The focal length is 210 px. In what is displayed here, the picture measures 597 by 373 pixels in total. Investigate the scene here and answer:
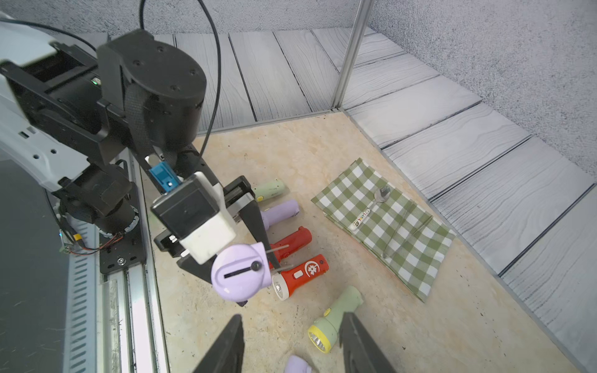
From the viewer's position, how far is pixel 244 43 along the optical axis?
57.2 centimetres

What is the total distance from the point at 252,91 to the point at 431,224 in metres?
0.64

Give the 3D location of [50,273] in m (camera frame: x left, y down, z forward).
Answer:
(0.435, 0.123, 0.370)

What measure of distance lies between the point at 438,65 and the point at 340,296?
58.0 cm

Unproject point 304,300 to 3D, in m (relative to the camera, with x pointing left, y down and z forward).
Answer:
(-0.020, 0.187, 0.411)

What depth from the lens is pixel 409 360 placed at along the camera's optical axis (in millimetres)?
380

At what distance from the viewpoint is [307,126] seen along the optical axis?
720mm

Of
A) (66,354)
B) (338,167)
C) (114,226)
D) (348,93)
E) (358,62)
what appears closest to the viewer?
(66,354)

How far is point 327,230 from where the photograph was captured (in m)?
0.51

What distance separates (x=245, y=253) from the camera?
13.7cm

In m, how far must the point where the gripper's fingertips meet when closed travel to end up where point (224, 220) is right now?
0.07

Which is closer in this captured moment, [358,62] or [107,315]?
[107,315]

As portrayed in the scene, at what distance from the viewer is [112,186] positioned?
34.1cm

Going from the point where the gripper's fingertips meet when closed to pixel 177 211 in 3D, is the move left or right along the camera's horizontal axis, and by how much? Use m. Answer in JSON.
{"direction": "left", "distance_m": 0.071}

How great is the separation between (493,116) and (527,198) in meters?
0.18

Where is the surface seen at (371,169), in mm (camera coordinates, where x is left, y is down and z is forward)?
(-221, -79, 606)

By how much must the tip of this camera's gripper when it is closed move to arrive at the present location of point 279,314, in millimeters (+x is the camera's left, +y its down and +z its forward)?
(29, 151, 296)

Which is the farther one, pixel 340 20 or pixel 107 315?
pixel 340 20

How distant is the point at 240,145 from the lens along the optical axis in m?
0.62

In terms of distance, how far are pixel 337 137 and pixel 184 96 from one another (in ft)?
2.02

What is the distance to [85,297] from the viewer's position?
360 millimetres

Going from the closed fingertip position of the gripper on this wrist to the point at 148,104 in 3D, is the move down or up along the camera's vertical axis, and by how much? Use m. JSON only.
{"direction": "up", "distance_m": 0.113}

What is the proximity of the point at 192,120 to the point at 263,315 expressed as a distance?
0.34 meters

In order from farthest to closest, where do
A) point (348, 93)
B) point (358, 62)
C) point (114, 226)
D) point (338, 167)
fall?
point (348, 93) > point (358, 62) > point (338, 167) > point (114, 226)

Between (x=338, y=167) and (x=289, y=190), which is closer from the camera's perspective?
(x=289, y=190)

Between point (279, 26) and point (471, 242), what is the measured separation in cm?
74.3

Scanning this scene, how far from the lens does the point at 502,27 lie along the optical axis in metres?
0.42
